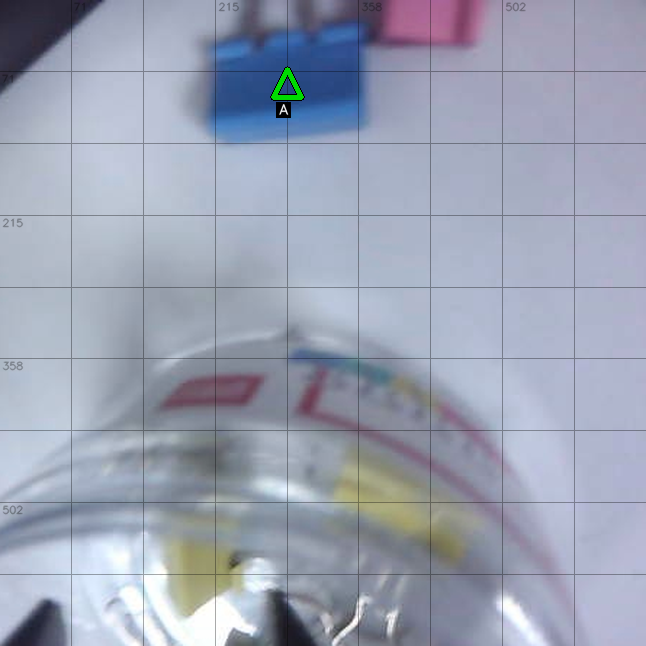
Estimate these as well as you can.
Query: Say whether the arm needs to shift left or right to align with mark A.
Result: Right
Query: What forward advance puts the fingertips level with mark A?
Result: 47 millimetres
